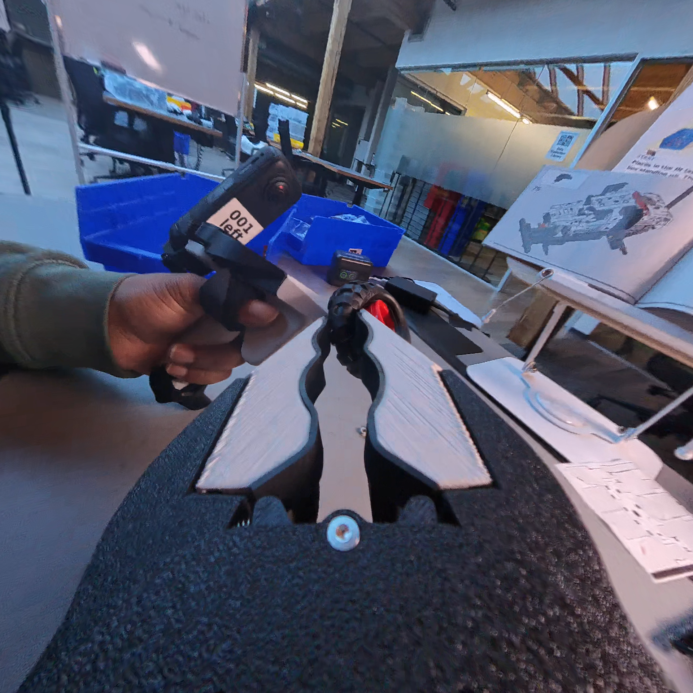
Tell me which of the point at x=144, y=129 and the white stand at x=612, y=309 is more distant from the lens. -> point at x=144, y=129
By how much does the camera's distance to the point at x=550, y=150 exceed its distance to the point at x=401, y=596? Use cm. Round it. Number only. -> 329
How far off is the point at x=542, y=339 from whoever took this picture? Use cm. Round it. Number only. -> 42
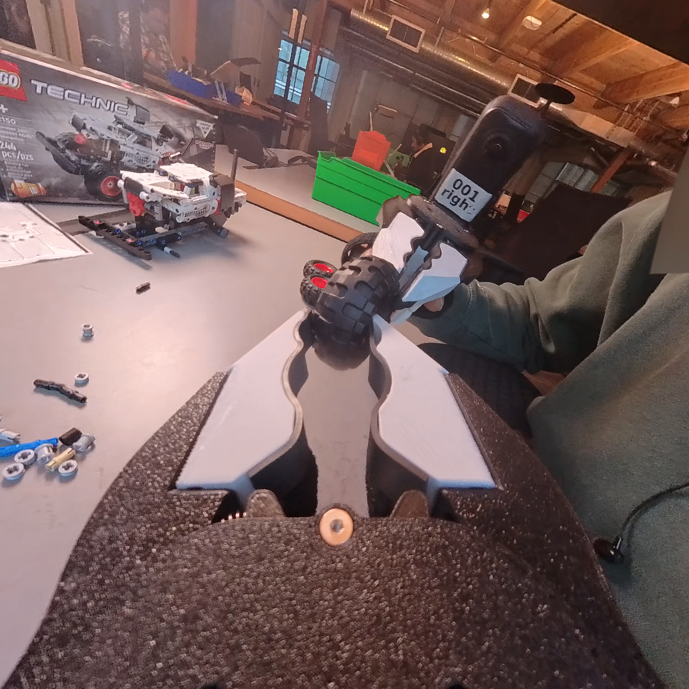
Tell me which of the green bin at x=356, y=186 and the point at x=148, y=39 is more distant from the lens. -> point at x=148, y=39
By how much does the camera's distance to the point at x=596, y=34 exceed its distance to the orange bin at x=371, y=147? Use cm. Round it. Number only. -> 109
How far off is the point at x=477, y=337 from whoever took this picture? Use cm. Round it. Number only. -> 37
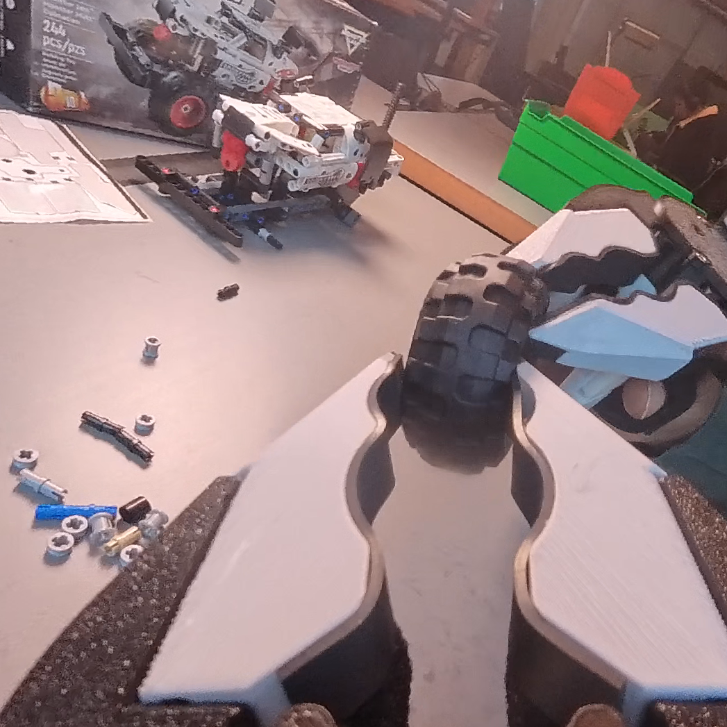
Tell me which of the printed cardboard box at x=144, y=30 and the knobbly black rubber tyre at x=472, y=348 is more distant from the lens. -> printed cardboard box
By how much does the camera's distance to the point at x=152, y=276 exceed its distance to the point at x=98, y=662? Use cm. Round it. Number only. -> 29
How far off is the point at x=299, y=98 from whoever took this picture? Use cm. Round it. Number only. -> 47
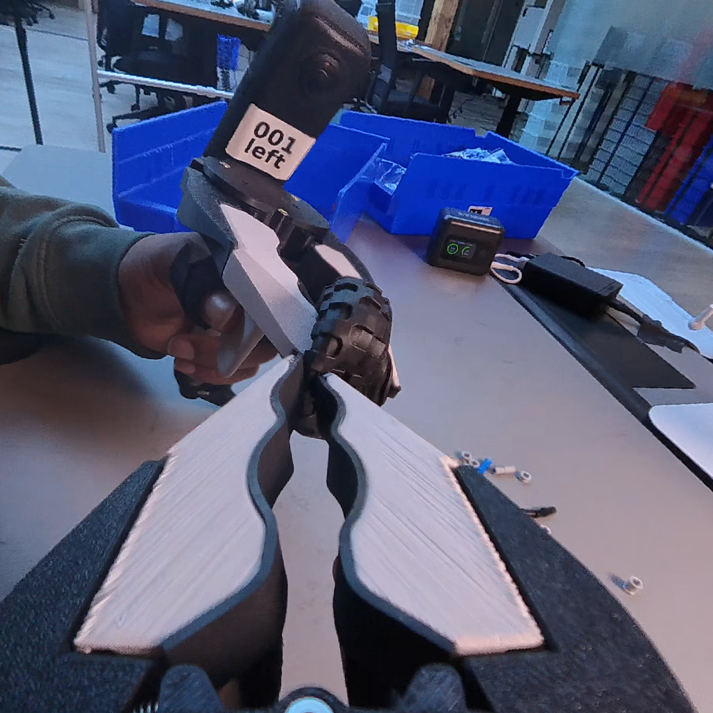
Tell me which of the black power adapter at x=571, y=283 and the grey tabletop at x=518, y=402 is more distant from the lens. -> black power adapter
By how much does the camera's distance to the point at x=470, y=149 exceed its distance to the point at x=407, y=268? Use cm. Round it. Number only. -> 25
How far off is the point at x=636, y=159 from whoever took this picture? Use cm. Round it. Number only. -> 496
